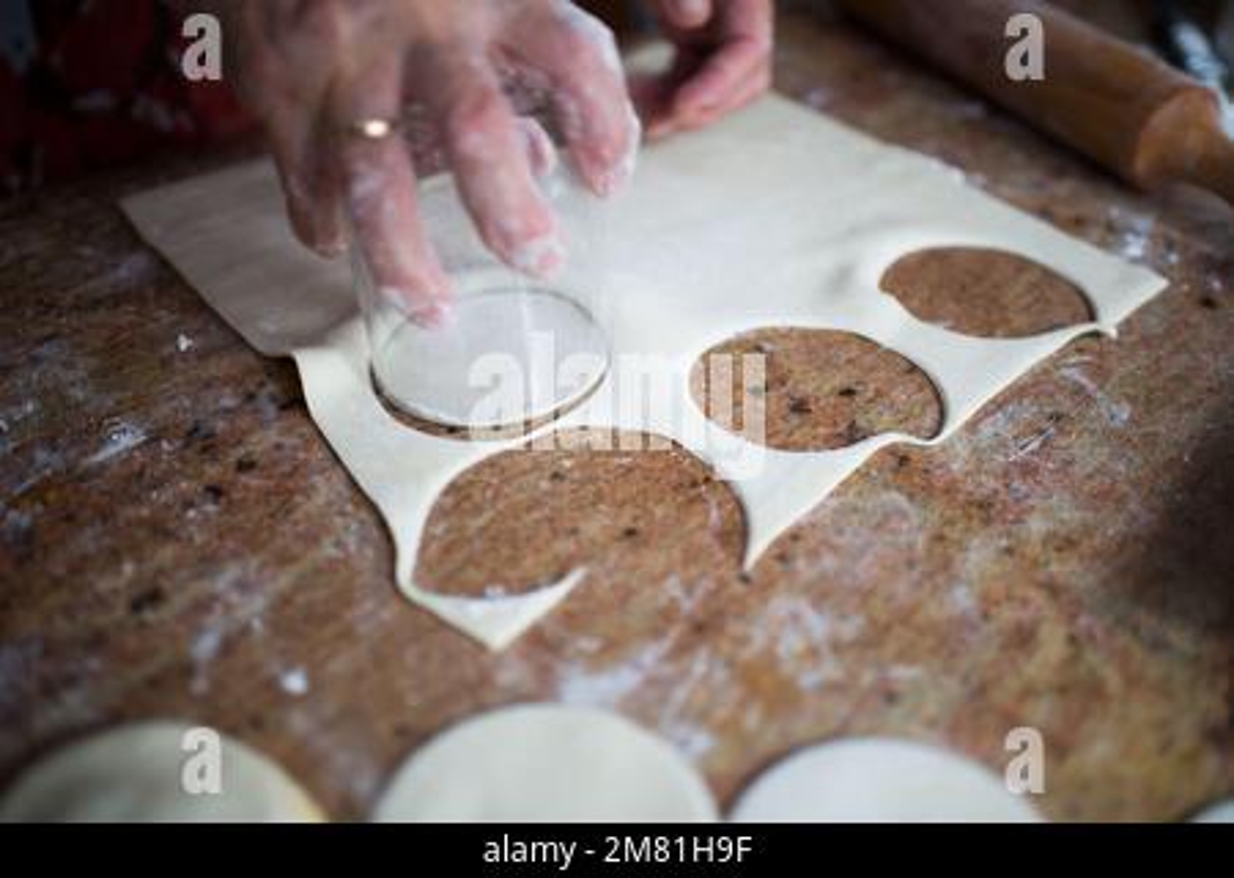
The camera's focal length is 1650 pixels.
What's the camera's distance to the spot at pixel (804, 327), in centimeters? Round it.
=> 48 cm
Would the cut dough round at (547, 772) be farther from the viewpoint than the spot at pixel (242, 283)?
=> no
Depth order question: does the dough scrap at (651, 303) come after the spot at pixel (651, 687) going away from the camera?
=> yes
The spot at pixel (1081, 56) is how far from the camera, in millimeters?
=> 546 mm
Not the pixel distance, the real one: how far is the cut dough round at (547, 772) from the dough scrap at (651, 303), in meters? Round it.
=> 0.17 m
